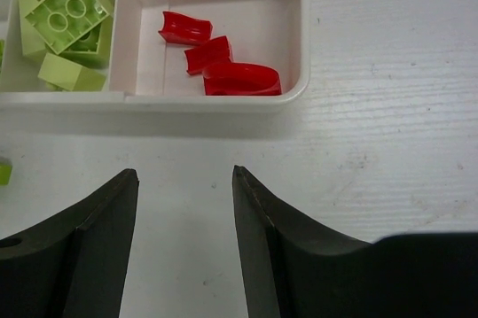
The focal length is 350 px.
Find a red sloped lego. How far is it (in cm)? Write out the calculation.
Location: (182, 29)
Endpoints: (182, 43), (188, 17)
Size in the image = sqrt((188 - 182)^2 + (43 - 17)^2) = 27 px
True size ≈ 1.8 cm
Depth = focal length * true size / size in the image = 350 * 1.8 / 27 = 23.3 cm
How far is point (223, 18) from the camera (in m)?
0.25
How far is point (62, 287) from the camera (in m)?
0.07
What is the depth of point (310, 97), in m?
0.23
